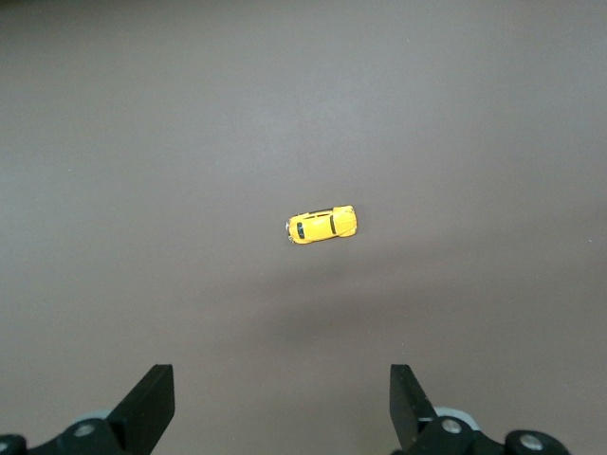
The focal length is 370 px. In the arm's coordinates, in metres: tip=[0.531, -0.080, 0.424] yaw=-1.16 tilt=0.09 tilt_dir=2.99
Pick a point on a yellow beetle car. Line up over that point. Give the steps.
Yellow beetle car: at (321, 225)
Going straight down, the gripper lands at: (312, 229)
Gap right in the image ≈ 0.013 m
Gap up in the image ≈ 0.006 m
Image right, in the arm's axes = (cos(yaw), sin(yaw)) = (cos(-1.16), sin(-1.16)) = (0.399, -0.917)
Image up, in the arm's axes = (-sin(yaw), cos(yaw)) = (0.917, 0.399)
Move = gap right × image right + gap up × image up = 0.013 × (0.399, -0.917) + 0.006 × (0.917, 0.399) = (0.011, -0.010) m
New position = tip + move = (0.531, -0.080) + (0.011, -0.010) = (0.542, -0.090) m
Length of the move = √(0.011² + (-0.010)²) = 0.015 m
Lined up before moving (within 0.02 m)? 0.015 < 0.02, so yes
